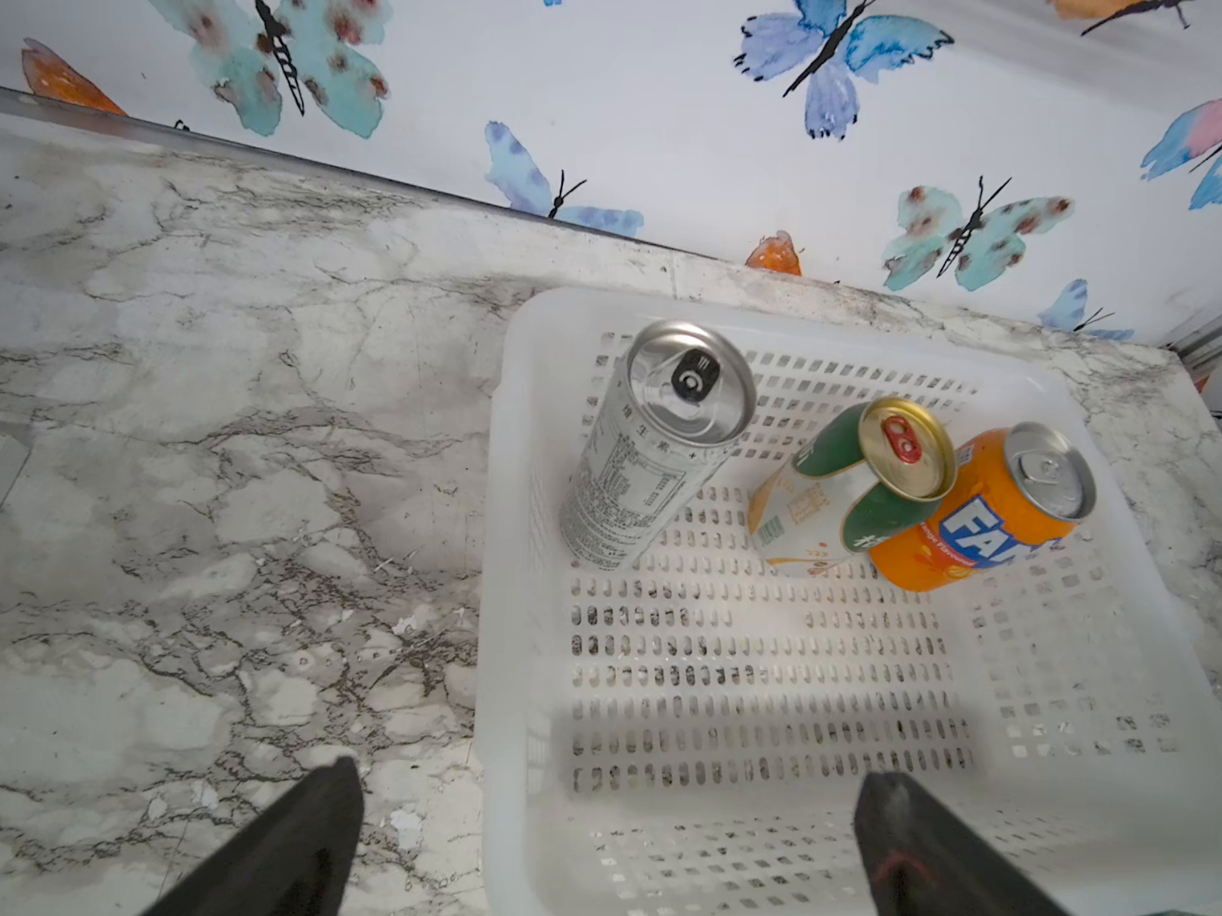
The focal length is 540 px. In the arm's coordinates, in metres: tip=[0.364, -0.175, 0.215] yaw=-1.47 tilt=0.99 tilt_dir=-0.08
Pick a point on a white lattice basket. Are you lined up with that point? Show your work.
White lattice basket: pixel (698, 692)
Spot straight below the gripper: (533, 799)
Error right in the image ≈ 0.103 m
Error up in the image ≈ 0.050 m
Image right, in the arm's axes = (cos(yaw), sin(yaw)) = (cos(-1.47), sin(-1.47)) = (0.101, -0.995)
Image up, in the arm's axes = (-sin(yaw), cos(yaw)) = (0.995, 0.101)
Move = error right · image right + error up · image up = 0.103 · (0.101, -0.995) + 0.050 · (0.995, 0.101) = (0.060, -0.097) m
Target = tip + move = (0.364, -0.175) + (0.060, -0.097) = (0.424, -0.272) m
Length of the move = √(0.060² + (-0.097)²) = 0.114 m
Lined up (within 0.02 m)? 0.114 ≥ 0.02, so no
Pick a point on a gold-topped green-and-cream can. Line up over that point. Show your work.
Gold-topped green-and-cream can: pixel (869, 478)
Spot straight below the gripper: (533, 799)
Error right in the image ≈ 0.148 m
Error up in the image ≈ 0.124 m
Image right, in the arm's axes = (cos(yaw), sin(yaw)) = (cos(-1.47), sin(-1.47)) = (0.101, -0.995)
Image up, in the arm's axes = (-sin(yaw), cos(yaw)) = (0.995, 0.101)
Move = error right · image right + error up · image up = 0.148 · (0.101, -0.995) + 0.124 · (0.995, 0.101) = (0.138, -0.135) m
Target = tip + move = (0.364, -0.175) + (0.138, -0.135) = (0.502, -0.310) m
Length of the move = √(0.138² + (-0.135)²) = 0.193 m
Lined up to begin with (within 0.02 m)? 0.193 ≥ 0.02, so no
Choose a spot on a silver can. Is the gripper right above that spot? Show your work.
Silver can: pixel (677, 405)
Spot straight below the gripper: (533, 799)
Error right in the image ≈ 0.039 m
Error up in the image ≈ 0.119 m
Image right, in the arm's axes = (cos(yaw), sin(yaw)) = (cos(-1.47), sin(-1.47)) = (0.101, -0.995)
Image up, in the arm's axes = (-sin(yaw), cos(yaw)) = (0.995, 0.101)
Move = error right · image right + error up · image up = 0.039 · (0.101, -0.995) + 0.119 · (0.995, 0.101) = (0.122, -0.027) m
Target = tip + move = (0.364, -0.175) + (0.122, -0.027) = (0.486, -0.202) m
Length of the move = √(0.122² + (-0.027)²) = 0.125 m
Lined up (within 0.02 m)? 0.125 ≥ 0.02, so no
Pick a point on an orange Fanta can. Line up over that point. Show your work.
Orange Fanta can: pixel (1024, 495)
Spot straight below the gripper: (533, 799)
Error right in the image ≈ 0.230 m
Error up in the image ≈ 0.121 m
Image right, in the arm's axes = (cos(yaw), sin(yaw)) = (cos(-1.47), sin(-1.47)) = (0.101, -0.995)
Image up, in the arm's axes = (-sin(yaw), cos(yaw)) = (0.995, 0.101)
Move = error right · image right + error up · image up = 0.230 · (0.101, -0.995) + 0.121 · (0.995, 0.101) = (0.144, -0.217) m
Target = tip + move = (0.364, -0.175) + (0.144, -0.217) = (0.508, -0.392) m
Length of the move = √(0.144² + (-0.217)²) = 0.260 m
Lined up to begin with (within 0.02 m)? 0.260 ≥ 0.02, so no
